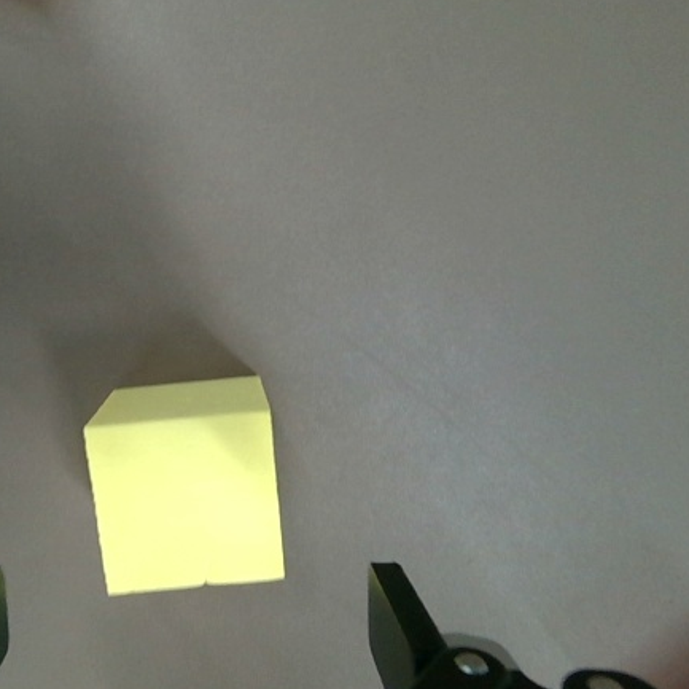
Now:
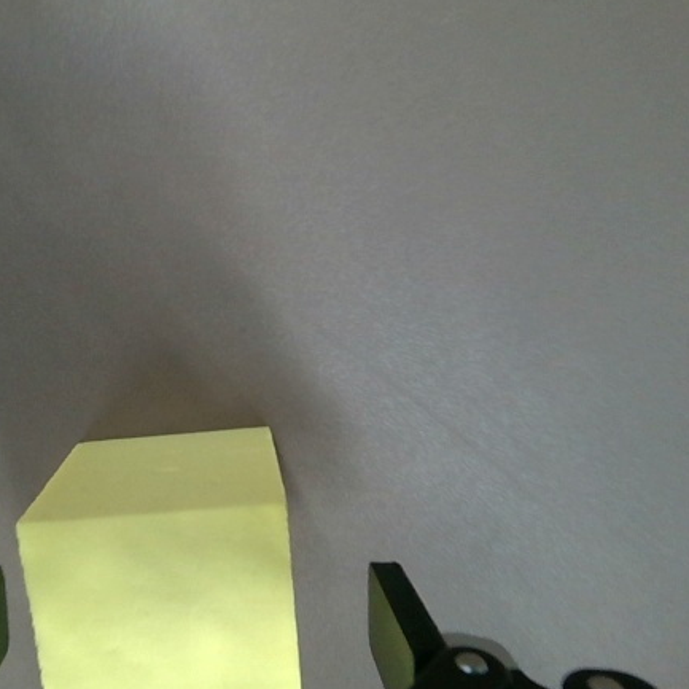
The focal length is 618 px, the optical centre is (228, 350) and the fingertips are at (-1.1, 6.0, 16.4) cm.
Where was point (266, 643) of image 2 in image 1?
[258, 515]
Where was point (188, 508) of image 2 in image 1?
[201, 416]
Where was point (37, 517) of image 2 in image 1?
[97, 423]
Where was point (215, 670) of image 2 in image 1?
[222, 534]
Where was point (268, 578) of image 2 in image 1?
[257, 465]
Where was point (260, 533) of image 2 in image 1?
[251, 432]
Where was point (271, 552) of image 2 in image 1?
[259, 447]
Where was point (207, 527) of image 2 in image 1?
[215, 429]
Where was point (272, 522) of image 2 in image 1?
[260, 423]
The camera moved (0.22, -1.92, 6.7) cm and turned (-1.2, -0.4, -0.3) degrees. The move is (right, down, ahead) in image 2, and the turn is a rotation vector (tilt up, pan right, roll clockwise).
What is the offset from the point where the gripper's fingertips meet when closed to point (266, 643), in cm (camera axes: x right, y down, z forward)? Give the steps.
Same point in image 1: (258, 515)
Lens distortion: small
Without the rotation = (258, 515) rotated by (1.2, 0.4, 0.3) degrees = (261, 501)
Shift in y = 501 - 643 = -142 px
Pixels from centre = 501 - 350 = 151 px
Depth = (focal length * move down - pixels from centre * move ahead) / shift = (618 * (-1.92) - 151 * 6.7) / (-142) = (-1186.56 - 1011.7) / (-142) = -2198.26 / (-142) = 15.5 cm
Right of the camera = (x - centre x) * depth / focal length = (266 - 228) * 15.5 / 618 = 1.0 cm
Down from the camera = (y - centre y) * depth / focal length = (643 - 350) * 15.5 / 618 = 7.3 cm
Offset = (right, down, depth) - fingertips = (1.0, 7.3, 15.5) - (-1.1, 6.0, 16.4) = (2.1, 1.3, -0.9) cm
If I closed now, would that point be between the fingertips? maybe
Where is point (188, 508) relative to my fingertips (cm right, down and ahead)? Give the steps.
Same point in image 1: (201, 416)
Lens distortion: small
Without the rotation = (201, 416) rotated by (1.2, 0.4, 0.3) degrees = (205, 403)
Shift in y = 403 - 508 = -105 px
Pixels from centre = 403 - 350 = 53 px
Depth = (focal length * move down - pixels from centre * move ahead) / shift = (618 * (-1.92) - 53 * 6.7) / (-105) = (-1186.56 - 355.1) / (-105) = -1541.66 / (-105) = 14.7 cm
Right of the camera = (x - centre x) * depth / focal length = (188 - 228) * 14.7 / 618 = -1.0 cm
Down from the camera = (y - centre y) * depth / focal length = (508 - 350) * 14.7 / 618 = 3.8 cm
Offset = (right, down, depth) - fingertips = (-1.0, 3.8, 14.7) - (-1.1, 6.0, 16.4) = (0.1, -2.2, -1.7) cm
If I closed now, would that point be between the fingertips? no
